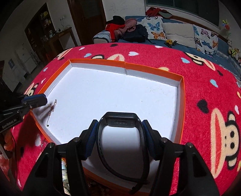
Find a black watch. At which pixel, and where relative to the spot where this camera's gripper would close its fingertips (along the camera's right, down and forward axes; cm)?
(120, 120), offset (-0.1, -0.8, -1.4)

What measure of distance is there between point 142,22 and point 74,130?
162.0cm

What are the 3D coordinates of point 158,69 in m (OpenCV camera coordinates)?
(0.067, -0.052, 0.153)

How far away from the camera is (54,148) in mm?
51

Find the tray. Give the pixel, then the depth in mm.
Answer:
(180, 105), 118 mm

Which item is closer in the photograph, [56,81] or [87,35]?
[56,81]

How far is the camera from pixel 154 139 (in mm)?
70

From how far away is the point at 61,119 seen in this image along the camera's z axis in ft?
0.49

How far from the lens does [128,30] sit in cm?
106.9

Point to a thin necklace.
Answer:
(52, 107)

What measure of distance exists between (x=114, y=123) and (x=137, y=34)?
1298 millimetres

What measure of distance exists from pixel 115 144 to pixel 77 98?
116mm

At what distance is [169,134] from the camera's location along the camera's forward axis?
11.3cm

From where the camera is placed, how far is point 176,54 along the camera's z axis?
0.766 ft

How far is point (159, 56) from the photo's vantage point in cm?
22.9

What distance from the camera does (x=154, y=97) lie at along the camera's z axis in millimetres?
152

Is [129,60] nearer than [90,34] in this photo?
Yes

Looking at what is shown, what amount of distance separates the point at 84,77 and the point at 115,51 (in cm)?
13.8

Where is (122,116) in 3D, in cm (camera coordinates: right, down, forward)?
(0.2, 2.3, 11.1)

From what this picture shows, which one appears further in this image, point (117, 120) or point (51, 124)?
point (51, 124)
